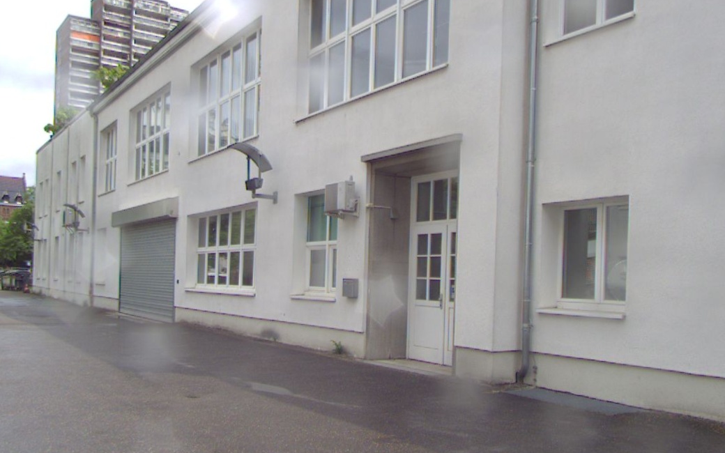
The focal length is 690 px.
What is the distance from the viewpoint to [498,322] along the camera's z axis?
32.6 ft

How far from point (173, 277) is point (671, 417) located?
1563 centimetres

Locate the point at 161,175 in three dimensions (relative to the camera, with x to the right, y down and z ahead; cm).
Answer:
(-647, -159, 2173)

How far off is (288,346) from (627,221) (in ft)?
22.4

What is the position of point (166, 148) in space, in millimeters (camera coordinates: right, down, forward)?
(-6192, -2365, 21442)

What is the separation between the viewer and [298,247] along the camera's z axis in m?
14.8

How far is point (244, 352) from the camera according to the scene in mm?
11945

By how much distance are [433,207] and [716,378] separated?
6.54 meters

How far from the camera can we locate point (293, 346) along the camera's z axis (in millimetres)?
13419

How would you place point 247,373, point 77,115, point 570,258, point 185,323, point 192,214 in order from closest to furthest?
point 247,373 < point 570,258 < point 185,323 < point 192,214 < point 77,115

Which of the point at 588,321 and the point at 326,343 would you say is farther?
the point at 326,343

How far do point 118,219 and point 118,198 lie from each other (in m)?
1.45

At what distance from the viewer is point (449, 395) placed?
1017cm

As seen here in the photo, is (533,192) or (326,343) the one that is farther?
(326,343)

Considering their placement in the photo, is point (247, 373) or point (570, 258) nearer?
point (247, 373)

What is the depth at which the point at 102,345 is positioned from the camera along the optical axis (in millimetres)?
12325

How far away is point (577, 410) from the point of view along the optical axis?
895 cm

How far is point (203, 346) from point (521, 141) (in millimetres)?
6671

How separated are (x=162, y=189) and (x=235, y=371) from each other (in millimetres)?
13034

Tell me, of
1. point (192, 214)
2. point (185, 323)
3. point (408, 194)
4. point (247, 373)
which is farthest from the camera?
point (192, 214)

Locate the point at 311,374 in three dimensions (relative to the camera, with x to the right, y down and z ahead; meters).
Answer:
(-0.75, 2.07, 9.85)

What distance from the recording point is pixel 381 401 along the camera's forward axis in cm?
1241

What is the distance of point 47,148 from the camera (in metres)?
38.0
